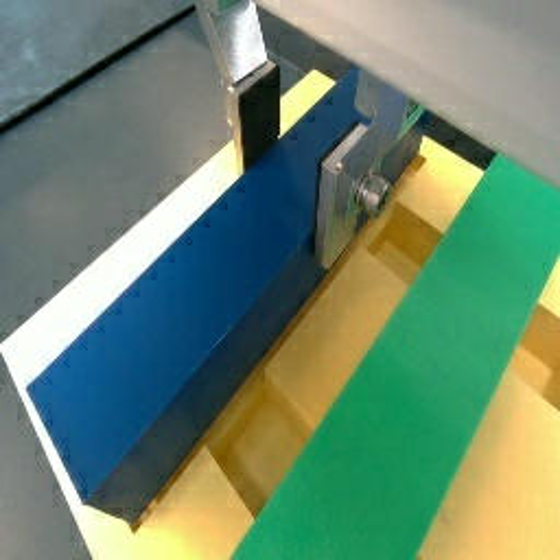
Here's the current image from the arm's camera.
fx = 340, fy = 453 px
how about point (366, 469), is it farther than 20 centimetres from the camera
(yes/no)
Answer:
No
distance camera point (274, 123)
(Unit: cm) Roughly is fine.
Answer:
About 16 centimetres
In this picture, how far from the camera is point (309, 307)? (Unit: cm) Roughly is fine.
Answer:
About 16 centimetres
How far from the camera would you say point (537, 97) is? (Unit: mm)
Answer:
About 53 millimetres
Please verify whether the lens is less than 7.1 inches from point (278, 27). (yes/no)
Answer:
No
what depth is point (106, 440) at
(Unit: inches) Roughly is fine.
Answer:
About 4 inches
